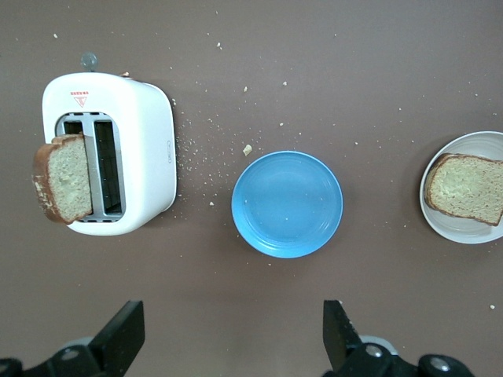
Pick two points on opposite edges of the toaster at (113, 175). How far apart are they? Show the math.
Physical size ≈ 21.5 cm
Edges: (103, 73), (119, 234)
Size in the image = √((119 - 103)² + (234 - 73)²) = 162 px
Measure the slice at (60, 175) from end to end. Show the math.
Physical size ≈ 10.5 cm
Edges: (56, 137), (65, 223)
Size in the image = √((65 - 56)² + (223 - 137)²) = 86 px
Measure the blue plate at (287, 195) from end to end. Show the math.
Physical size ≈ 19.7 cm
Edges: (232, 204), (342, 204)
Size in the image = 342 - 232 = 110 px
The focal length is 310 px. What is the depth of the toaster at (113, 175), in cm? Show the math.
Distance = focal length × physical size / size in the image = 310 × 21.5 / 162 = 41.1 cm
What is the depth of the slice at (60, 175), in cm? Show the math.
Distance = focal length × physical size / size in the image = 310 × 10.5 / 86 = 37.8 cm
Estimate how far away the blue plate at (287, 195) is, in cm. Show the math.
Distance = focal length × physical size / size in the image = 310 × 19.7 / 110 = 55.5 cm
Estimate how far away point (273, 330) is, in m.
0.626
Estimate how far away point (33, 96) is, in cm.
55.0
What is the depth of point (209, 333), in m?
0.636
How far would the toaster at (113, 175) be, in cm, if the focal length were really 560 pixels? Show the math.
Distance = focal length × physical size / size in the image = 560 × 21.5 / 162 = 74.3 cm
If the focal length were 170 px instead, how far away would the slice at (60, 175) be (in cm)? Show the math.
Distance = focal length × physical size / size in the image = 170 × 10.5 / 86 = 20.8 cm
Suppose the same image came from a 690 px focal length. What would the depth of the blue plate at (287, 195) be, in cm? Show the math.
Distance = focal length × physical size / size in the image = 690 × 19.7 / 110 = 123.6 cm
